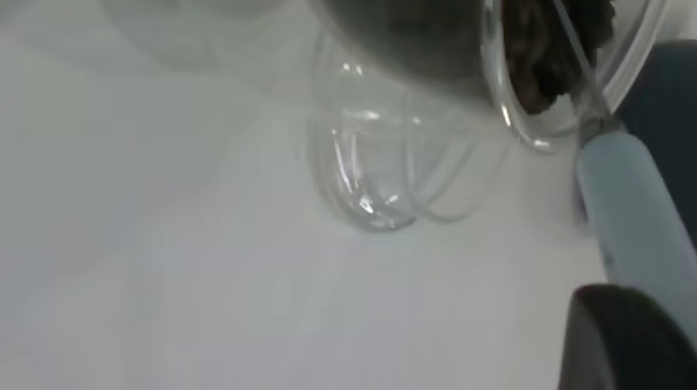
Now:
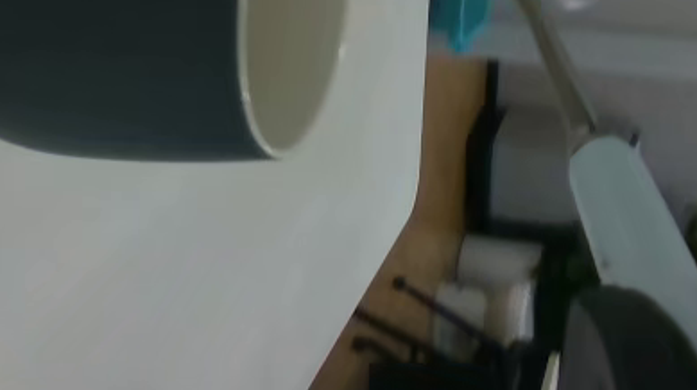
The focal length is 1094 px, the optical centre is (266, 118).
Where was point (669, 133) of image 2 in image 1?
out of view
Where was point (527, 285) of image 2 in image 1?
out of view
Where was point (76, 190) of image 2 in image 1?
hidden
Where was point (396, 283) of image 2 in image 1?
out of view
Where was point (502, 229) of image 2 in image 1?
out of view
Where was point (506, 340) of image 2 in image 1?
out of view
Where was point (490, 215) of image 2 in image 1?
out of view
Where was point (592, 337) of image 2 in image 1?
on the gripper
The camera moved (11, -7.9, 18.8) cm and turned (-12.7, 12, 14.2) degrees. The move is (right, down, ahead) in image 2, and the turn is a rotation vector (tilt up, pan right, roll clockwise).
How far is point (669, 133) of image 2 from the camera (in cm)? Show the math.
Same point in image 1: out of view, so can't triangulate
Estimated depth ≈ 352.2 cm
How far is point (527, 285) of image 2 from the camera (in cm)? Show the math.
Same point in image 1: out of view, so can't triangulate
Estimated depth ≈ 464.7 cm
